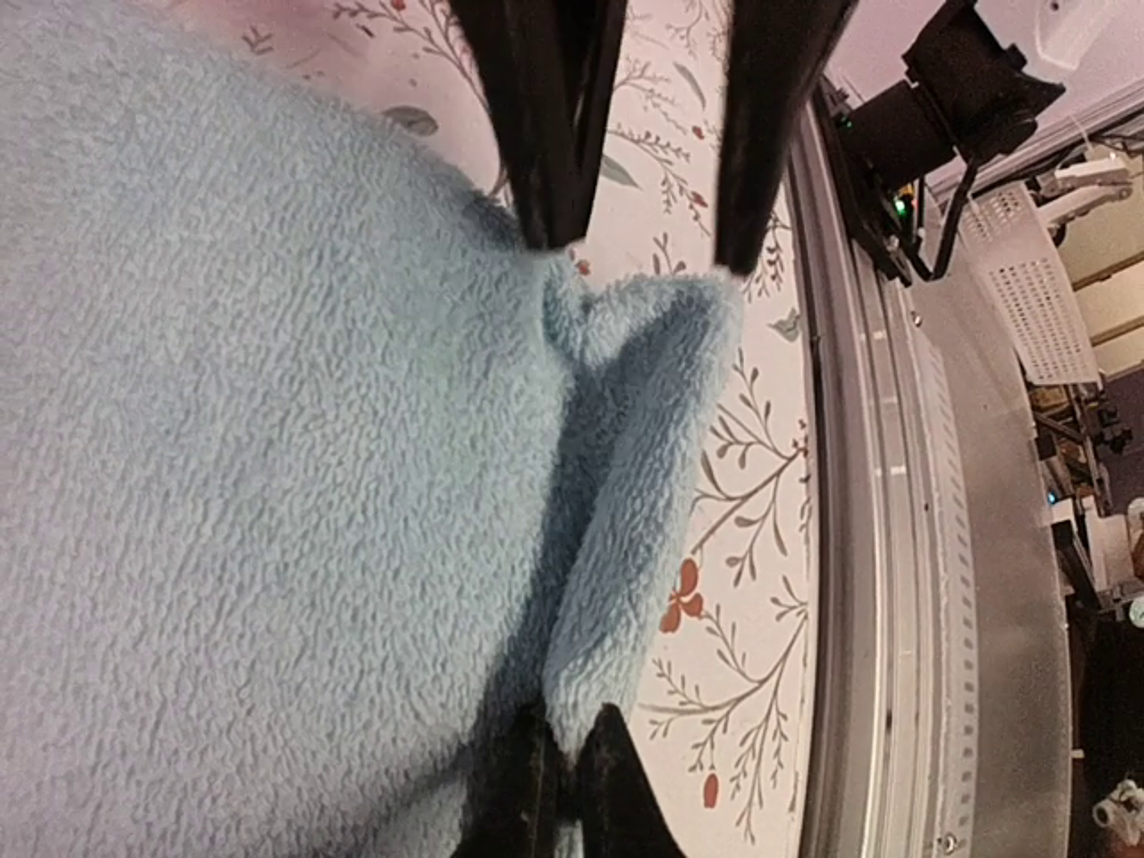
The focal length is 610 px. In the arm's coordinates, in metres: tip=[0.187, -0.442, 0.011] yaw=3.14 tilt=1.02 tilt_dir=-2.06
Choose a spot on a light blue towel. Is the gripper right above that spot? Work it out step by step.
Light blue towel: pixel (347, 474)
Where the gripper would land: (568, 728)
Offset right in the image: about -0.042 m
Offset up in the image: about 0.036 m
Image right, in the arm's axes = (cos(yaw), sin(yaw)) = (cos(3.14), sin(3.14)) = (-1.000, 0.002)
Image up, in the arm's axes = (-sin(yaw), cos(yaw)) = (-0.002, -1.000)
Move = offset right * image right + offset up * image up = -0.042 * (-1.000, 0.002) + 0.036 * (-0.002, -1.000) = (0.042, -0.036) m
Target = tip + move = (0.187, -0.442) + (0.042, -0.036) = (0.229, -0.478) m
Distance to move = sqrt(0.042^2 + (-0.036)^2) = 0.055 m
Lined up (within 0.02 m)? 0.055 >= 0.02, so no
